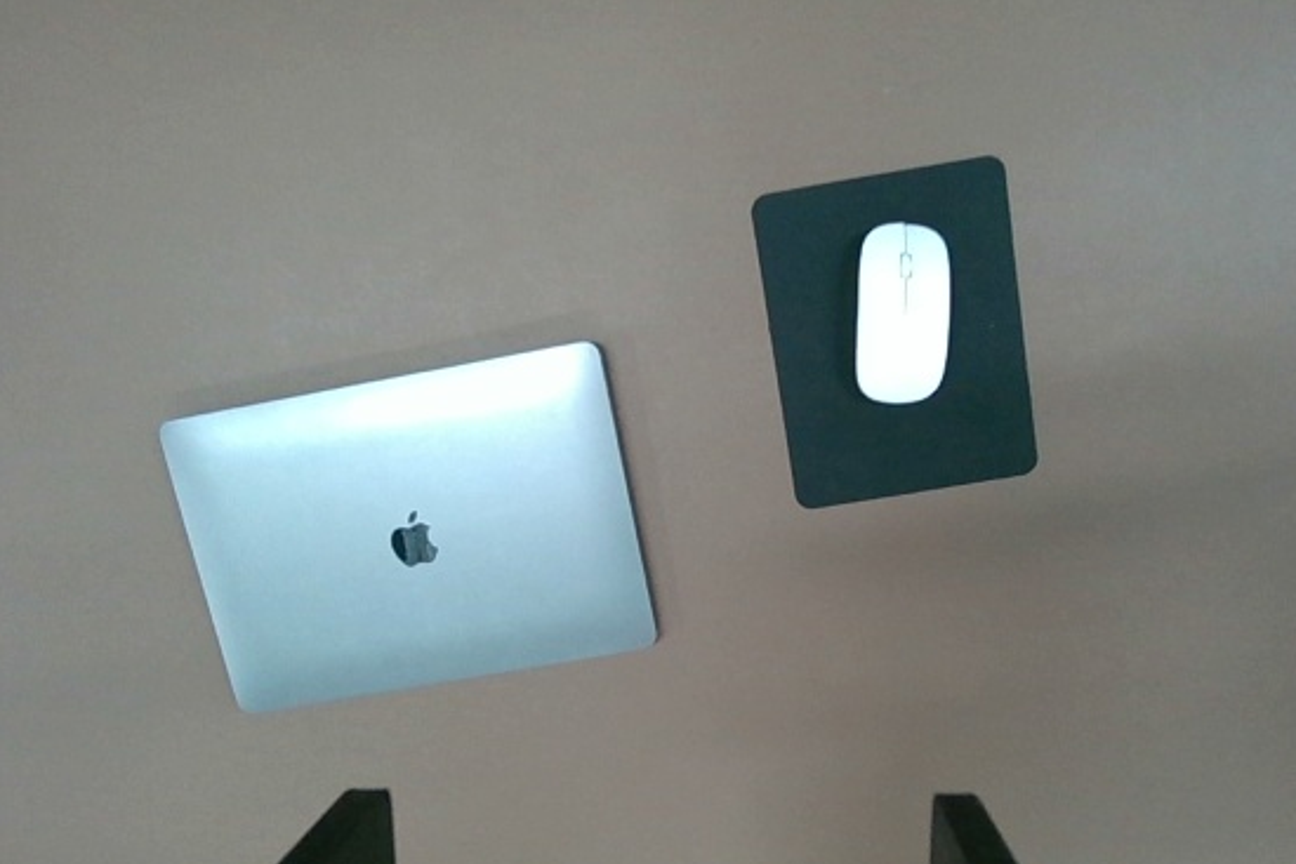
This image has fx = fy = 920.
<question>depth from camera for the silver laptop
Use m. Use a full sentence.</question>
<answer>The range from the camera to the silver laptop is 0.621 m.</answer>
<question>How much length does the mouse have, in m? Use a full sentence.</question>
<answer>The longest side of the mouse is approximately 0.112 m.</answer>
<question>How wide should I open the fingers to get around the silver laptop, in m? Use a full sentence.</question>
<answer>The physical width of the silver laptop comes out to 0.210 m.</answer>
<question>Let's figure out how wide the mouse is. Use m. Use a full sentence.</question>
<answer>In reality, the mouse is 0.057 m wide.</answer>
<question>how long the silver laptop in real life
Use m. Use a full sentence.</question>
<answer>The estimated length of the silver laptop is 0.302 m.</answer>
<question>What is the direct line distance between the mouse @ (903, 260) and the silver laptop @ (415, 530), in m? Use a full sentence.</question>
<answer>The segment joining the mouse @ (903, 260) and the silver laptop @ (415, 530) has a length of 0.368 m.</answer>
